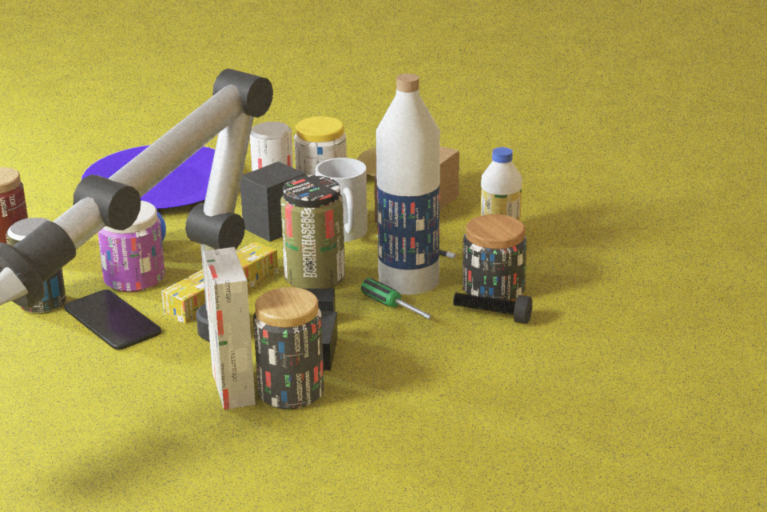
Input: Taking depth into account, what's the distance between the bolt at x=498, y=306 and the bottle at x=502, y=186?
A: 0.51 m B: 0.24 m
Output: B: 0.24 m
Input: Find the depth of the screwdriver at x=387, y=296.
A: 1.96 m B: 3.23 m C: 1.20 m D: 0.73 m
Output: A: 1.96 m
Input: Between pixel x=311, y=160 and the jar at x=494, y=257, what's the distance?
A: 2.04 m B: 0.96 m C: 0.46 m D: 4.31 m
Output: C: 0.46 m
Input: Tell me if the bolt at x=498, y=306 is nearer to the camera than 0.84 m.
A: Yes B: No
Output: B: No
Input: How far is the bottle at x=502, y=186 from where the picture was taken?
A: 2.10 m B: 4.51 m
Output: A: 2.10 m
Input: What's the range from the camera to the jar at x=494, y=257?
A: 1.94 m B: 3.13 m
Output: A: 1.94 m
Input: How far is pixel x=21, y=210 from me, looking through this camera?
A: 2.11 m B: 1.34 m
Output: A: 2.11 m
